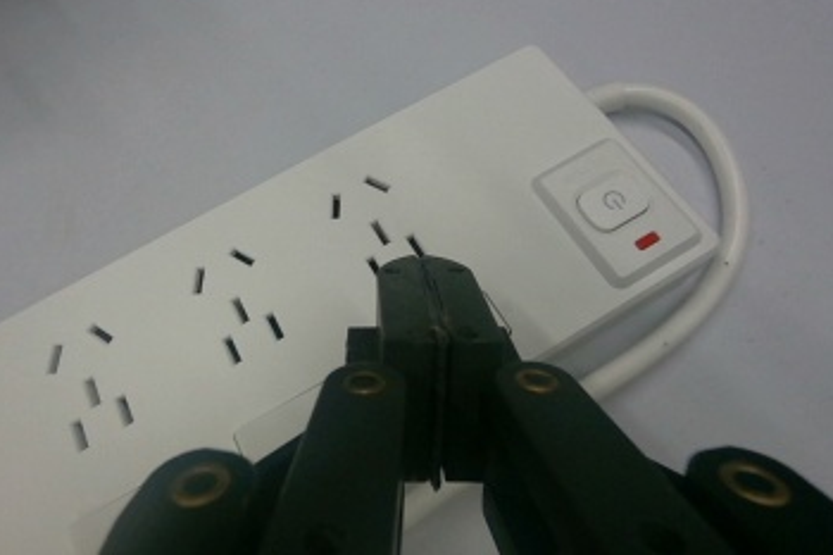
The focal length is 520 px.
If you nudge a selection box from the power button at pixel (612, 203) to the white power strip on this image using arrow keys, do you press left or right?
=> left
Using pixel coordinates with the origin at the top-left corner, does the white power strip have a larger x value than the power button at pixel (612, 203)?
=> no
